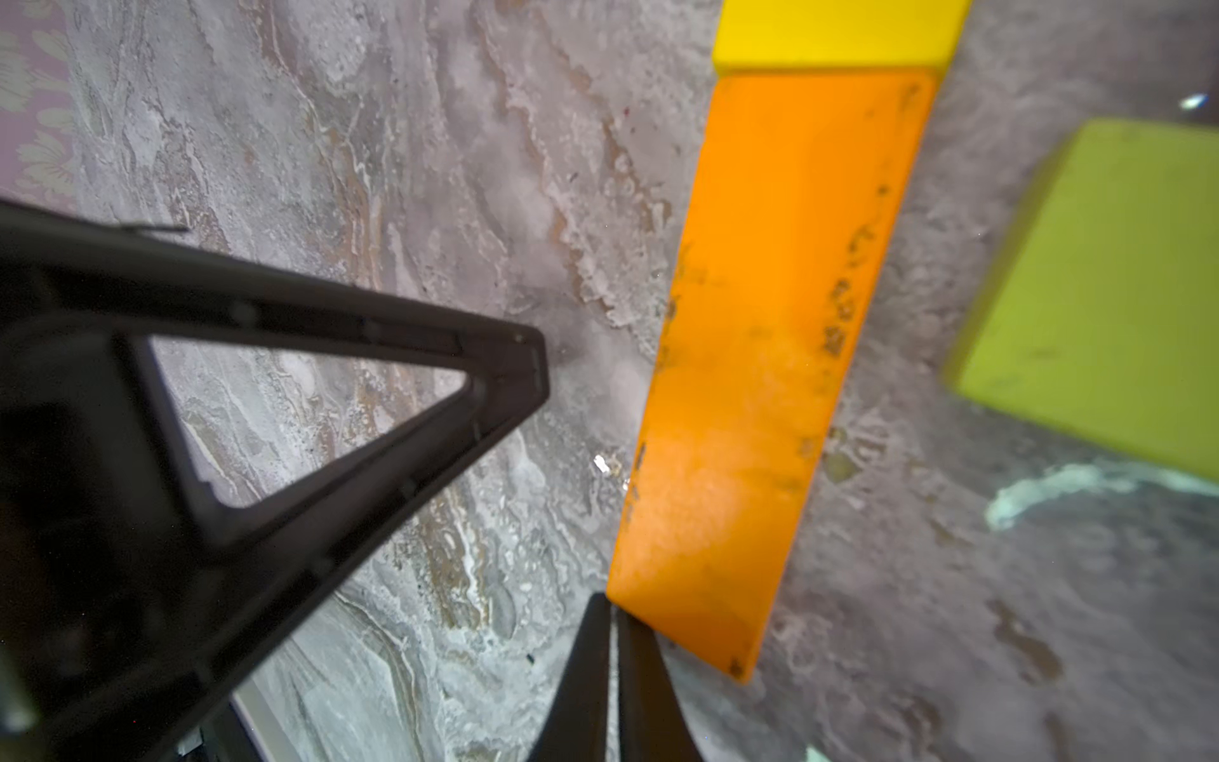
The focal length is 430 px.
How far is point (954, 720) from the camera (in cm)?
6.9
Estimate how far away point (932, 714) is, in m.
0.070
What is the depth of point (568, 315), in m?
0.098
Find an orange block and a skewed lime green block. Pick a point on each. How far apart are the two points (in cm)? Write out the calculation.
Orange block: at (810, 147), depth ≈ 5.8 cm
Skewed lime green block: at (1085, 350), depth ≈ 4.7 cm
Offset across the image ≈ 3.6 cm
Depth offset = 5.8 - 4.7 = 1.1 cm
Total distance = sqrt(offset across the image^2 + depth offset^2) = sqrt(3.6^2 + 1.1^2) = 3.8 cm
